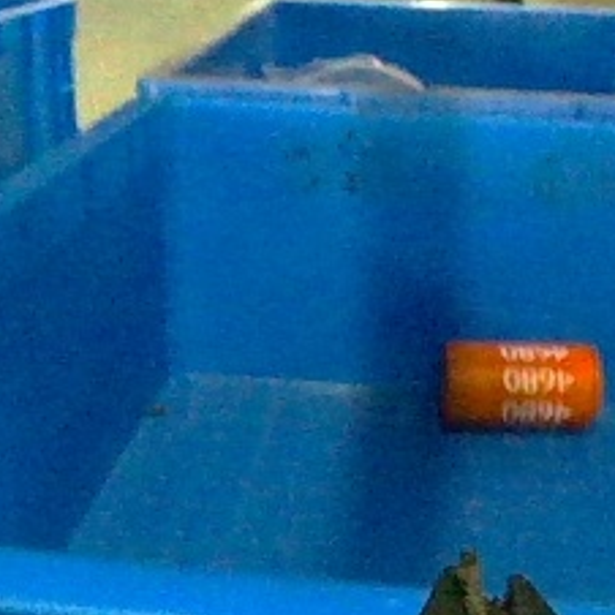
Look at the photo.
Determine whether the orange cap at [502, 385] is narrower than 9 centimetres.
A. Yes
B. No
A
